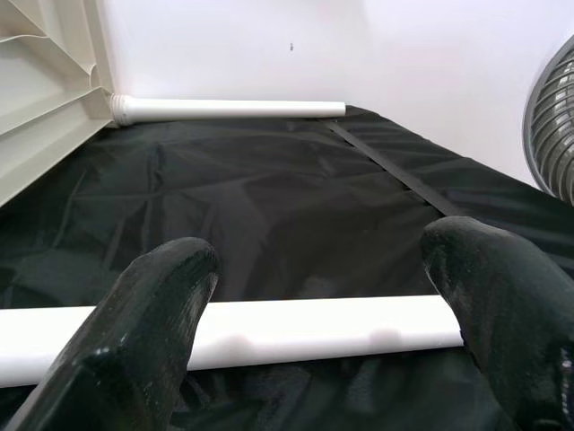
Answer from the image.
What's the 3D distance the spot at column 174, row 256 to the leg seen at column 296, row 327?
=> about 7.9 cm
I'd like to know the distance between the spot at column 500, row 276 and the spot at column 180, row 264.
=> about 6.5 cm
If I'm looking through this camera, how far away is the leg seen at column 296, row 327?
=> about 14.4 cm
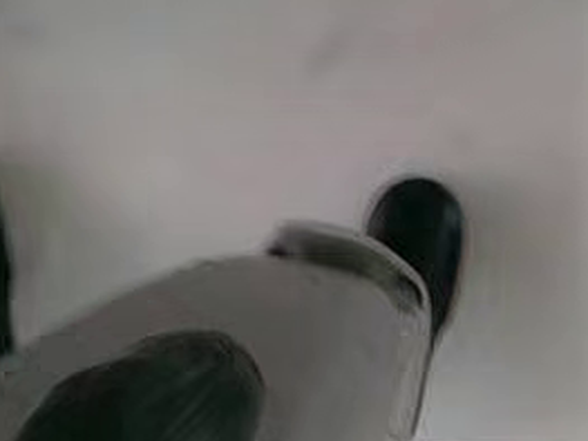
What's the 3D distance the spot at column 539, row 345 to the spot at column 43, row 280?
=> about 32.6 cm
I'd like to know the distance between the spot at column 372, row 171 and the spot at column 573, row 164.
=> about 12.9 cm
If I'm looking through this camera, how far away is the spot at column 573, row 164?
=> about 55.3 cm
